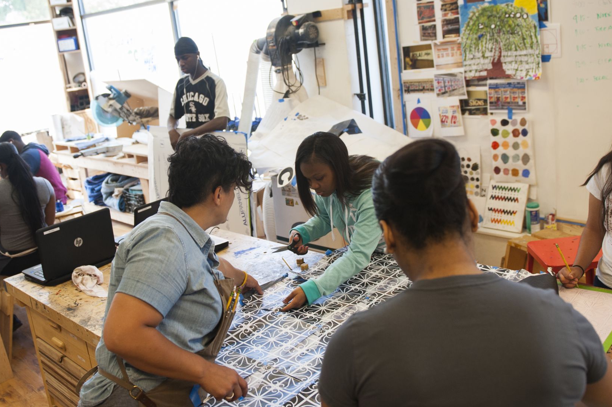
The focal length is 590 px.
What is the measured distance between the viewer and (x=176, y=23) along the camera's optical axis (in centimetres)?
593

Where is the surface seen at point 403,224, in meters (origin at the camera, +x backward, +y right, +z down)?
(-1.00, 0.16, 0.03)

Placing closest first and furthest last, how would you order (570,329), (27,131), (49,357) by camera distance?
(570,329)
(49,357)
(27,131)

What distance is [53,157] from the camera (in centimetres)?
667

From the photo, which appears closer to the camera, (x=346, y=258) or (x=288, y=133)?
(x=346, y=258)

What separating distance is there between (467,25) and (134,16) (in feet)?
14.4

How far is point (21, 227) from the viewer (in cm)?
357

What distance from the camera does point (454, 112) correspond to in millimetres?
3607

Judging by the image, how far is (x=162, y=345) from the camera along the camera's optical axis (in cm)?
138

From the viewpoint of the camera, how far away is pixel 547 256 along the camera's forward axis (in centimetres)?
269

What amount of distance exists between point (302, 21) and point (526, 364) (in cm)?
375

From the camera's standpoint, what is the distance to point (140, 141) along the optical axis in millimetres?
5797

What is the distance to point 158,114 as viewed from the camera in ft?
19.8

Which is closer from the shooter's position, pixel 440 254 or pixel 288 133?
pixel 440 254

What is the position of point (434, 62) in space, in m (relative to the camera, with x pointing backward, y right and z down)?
(-3.59, 0.78, -0.86)

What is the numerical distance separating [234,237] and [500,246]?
169 centimetres

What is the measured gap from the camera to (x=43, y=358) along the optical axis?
2.58 metres

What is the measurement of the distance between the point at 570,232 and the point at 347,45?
1976 millimetres

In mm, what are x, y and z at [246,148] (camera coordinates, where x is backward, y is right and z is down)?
(-4054, -420, -384)

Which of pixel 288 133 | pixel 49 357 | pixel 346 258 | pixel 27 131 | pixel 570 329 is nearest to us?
pixel 570 329

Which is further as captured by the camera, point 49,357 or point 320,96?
point 320,96

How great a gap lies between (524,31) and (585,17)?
301 millimetres

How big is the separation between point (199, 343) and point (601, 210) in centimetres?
145
